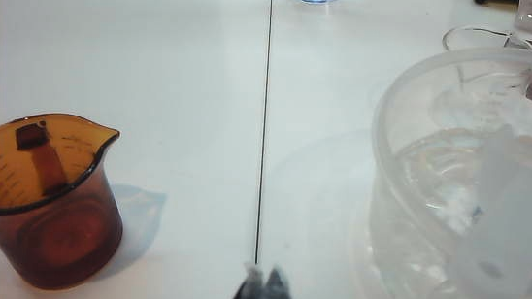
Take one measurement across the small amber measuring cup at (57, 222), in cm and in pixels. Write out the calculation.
True size ≈ 8.1 cm
Edges: (57, 114), (57, 289)
Size in the image = 289 − 114 = 175 px
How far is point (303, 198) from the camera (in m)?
0.25
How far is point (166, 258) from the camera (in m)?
0.22
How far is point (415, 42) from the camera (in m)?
0.40
